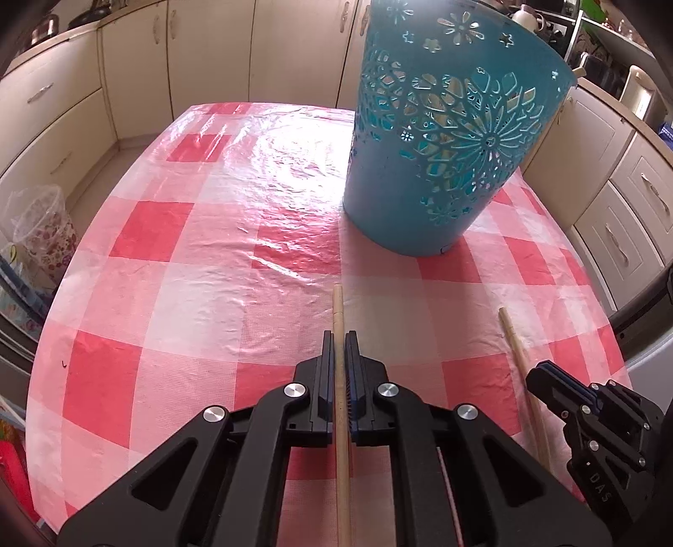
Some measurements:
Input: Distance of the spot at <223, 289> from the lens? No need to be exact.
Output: 14 cm.
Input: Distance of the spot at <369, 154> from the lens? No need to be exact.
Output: 14 cm.
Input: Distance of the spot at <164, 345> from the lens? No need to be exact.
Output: 11 cm.
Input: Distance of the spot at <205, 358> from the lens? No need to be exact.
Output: 11 cm.
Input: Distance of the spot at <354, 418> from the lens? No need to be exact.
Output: 7 cm.
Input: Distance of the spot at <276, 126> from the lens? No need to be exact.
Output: 26 cm.
